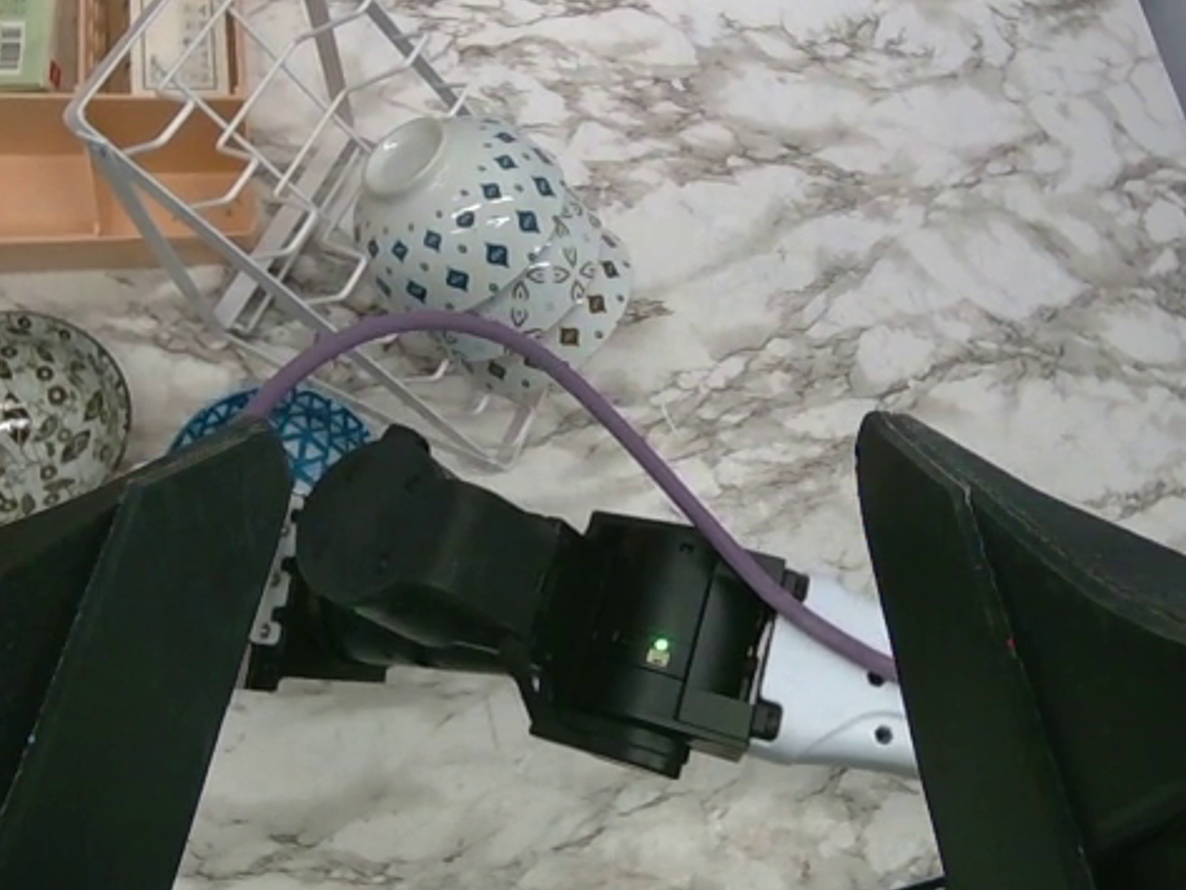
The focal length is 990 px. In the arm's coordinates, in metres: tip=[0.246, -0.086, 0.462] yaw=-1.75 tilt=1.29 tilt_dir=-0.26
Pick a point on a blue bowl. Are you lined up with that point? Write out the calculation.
Blue bowl: at (317, 429)
Going straight down, the gripper lands at: (366, 647)
Gap right in the picture ≈ -0.040 m
Gap up in the picture ≈ 0.107 m
Picture right, in the arm's axes = (cos(yaw), sin(yaw)) = (cos(-1.75), sin(-1.75)) = (-0.178, -0.984)
Picture up, in the arm's axes = (-sin(yaw), cos(yaw)) = (0.984, -0.178)
Move = gap right * picture right + gap up * picture up = -0.040 * (-0.178, -0.984) + 0.107 * (0.984, -0.178) = (0.112, 0.020) m
New position = tip + move = (0.246, -0.086) + (0.112, 0.020) = (0.358, -0.066) m
Distance to move = sqrt(0.112^2 + 0.020^2) = 0.114 m
Lined up (within 0.02 m)? 0.114 >= 0.02, so no
